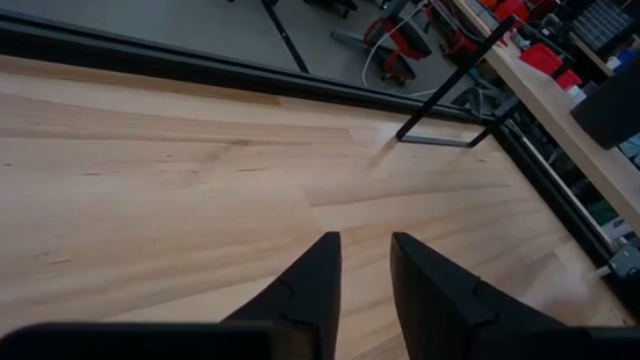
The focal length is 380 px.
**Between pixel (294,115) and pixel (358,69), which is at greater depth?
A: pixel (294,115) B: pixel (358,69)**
B

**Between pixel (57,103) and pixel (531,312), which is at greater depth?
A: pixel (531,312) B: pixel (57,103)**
B

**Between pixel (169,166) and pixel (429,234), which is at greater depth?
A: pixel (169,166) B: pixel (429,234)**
B

